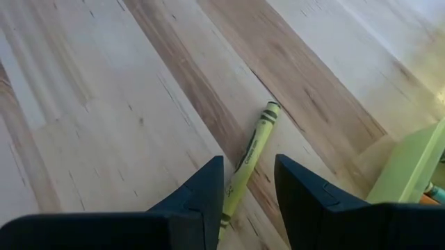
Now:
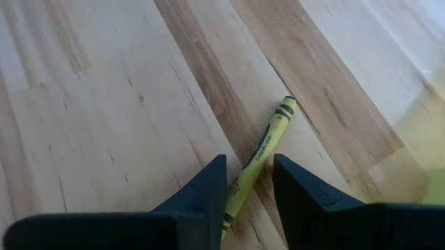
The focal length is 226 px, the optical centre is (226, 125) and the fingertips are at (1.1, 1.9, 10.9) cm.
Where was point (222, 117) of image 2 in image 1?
[214, 127]
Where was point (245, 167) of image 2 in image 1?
[237, 170]
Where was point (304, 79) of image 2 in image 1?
[284, 82]
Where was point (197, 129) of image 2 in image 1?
[193, 141]
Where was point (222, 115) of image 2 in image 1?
[213, 126]
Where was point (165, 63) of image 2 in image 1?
[160, 86]
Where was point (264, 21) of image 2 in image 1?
[243, 34]
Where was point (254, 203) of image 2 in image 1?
[249, 201]
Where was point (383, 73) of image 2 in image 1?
[361, 66]
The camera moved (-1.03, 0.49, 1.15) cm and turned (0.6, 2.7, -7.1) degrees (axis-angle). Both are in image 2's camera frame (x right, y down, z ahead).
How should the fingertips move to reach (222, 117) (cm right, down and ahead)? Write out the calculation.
Match in image 1: (214, 127)
Lens distortion: small
With the camera's turn undone = (214, 127) rotated by (-0.6, -2.7, 7.1) degrees = (203, 127)
Parallax in x = 203 - 222 = -19 px
Pixels from centre = 203 - 226 = -23 px
Depth = (focal length * move right - pixels from centre * move ahead) / parallax = (226 * (-1.03) - (-23) * 1.15) / (-19) = (-232.78 - (-26.45)) / (-19) = -206.33 / (-19) = 10.9 cm
Right of the camera = (x - centre x) * depth / focal length = (222 - 226) * 10.9 / 226 = -0.2 cm
Down from the camera = (y - centre y) * depth / focal length = (117 - 125) * 10.9 / 226 = -0.4 cm
From the fingertips = (right, down, depth) - fingertips = (-0.2, -0.4, 10.9) - (1.1, 1.9, 10.9) = (-1.3, -2.3, 0.0) cm
If I closed now, would that point be between the fingertips? no
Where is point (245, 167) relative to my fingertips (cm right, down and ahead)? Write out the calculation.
Match in image 1: (237, 170)
Lens distortion: small
With the camera's turn undone = (237, 170) rotated by (-0.6, -2.7, 7.1) degrees = (221, 173)
Parallax in x = 221 - 245 = -24 px
Pixels from centre = 221 - 226 = -5 px
Depth = (focal length * move right - pixels from centre * move ahead) / parallax = (226 * (-1.03) - (-5) * 1.15) / (-24) = (-232.78 - (-5.75)) / (-24) = -227.03 / (-24) = 9.5 cm
Right of the camera = (x - centre x) * depth / focal length = (245 - 226) * 9.5 / 226 = 0.8 cm
Down from the camera = (y - centre y) * depth / focal length = (167 - 125) * 9.5 / 226 = 1.8 cm
From the fingertips = (right, down, depth) - fingertips = (0.8, 1.8, 9.5) - (1.1, 1.9, 10.9) = (-0.3, -0.1, -1.4) cm
If I closed now, would that point be between the fingertips? yes
